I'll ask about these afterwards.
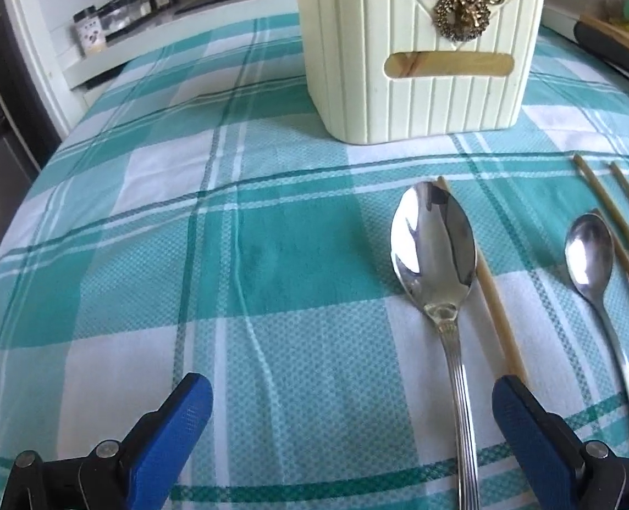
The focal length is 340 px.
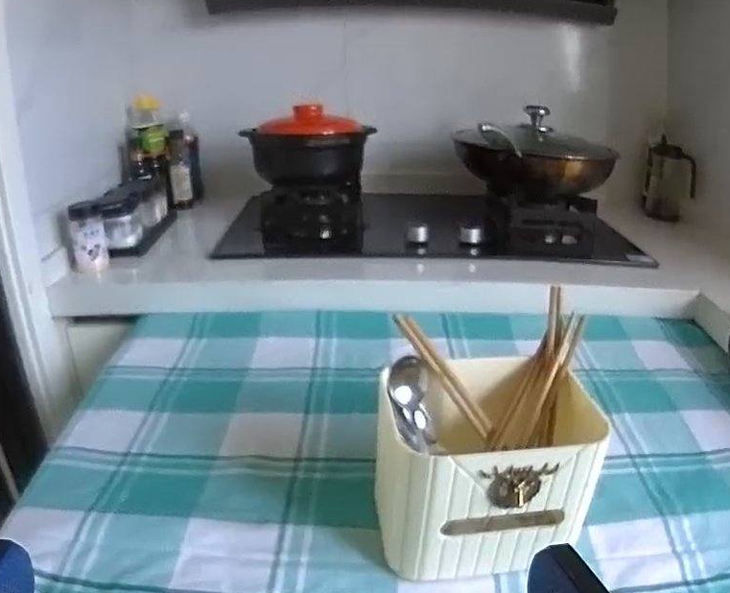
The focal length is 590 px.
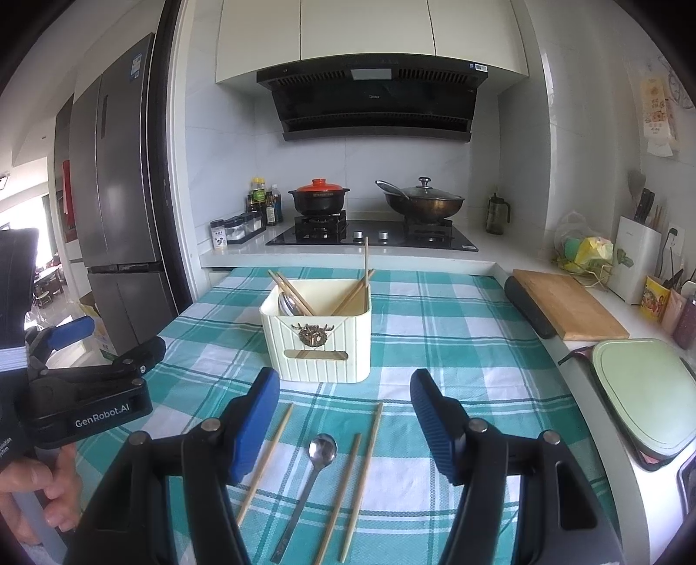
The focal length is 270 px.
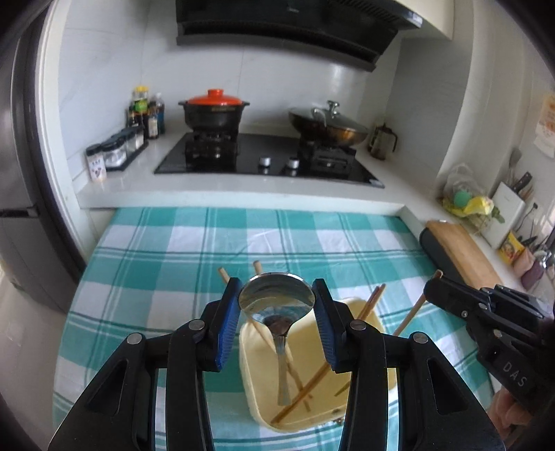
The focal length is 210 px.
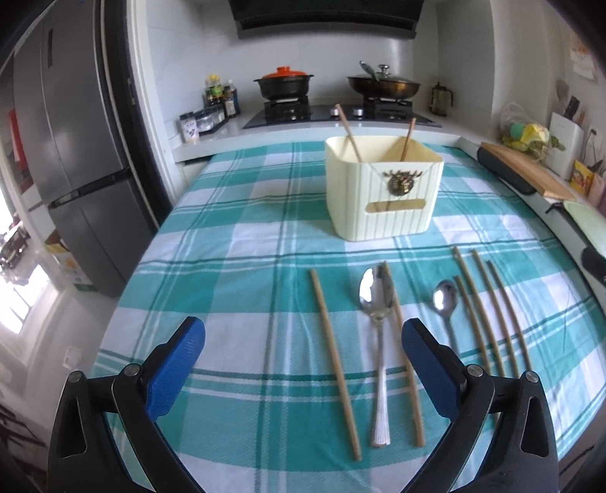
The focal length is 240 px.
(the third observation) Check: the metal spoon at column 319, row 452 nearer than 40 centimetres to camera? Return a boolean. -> true
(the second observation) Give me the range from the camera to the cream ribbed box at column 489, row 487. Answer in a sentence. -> It's about 38.6 centimetres away.
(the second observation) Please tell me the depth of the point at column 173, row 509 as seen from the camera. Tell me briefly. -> Maybe 48.3 centimetres.
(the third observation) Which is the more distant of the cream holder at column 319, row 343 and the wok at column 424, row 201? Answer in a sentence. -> The wok sits farther back.
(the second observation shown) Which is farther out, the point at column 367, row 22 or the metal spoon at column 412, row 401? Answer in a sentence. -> The point at column 367, row 22 is further away.
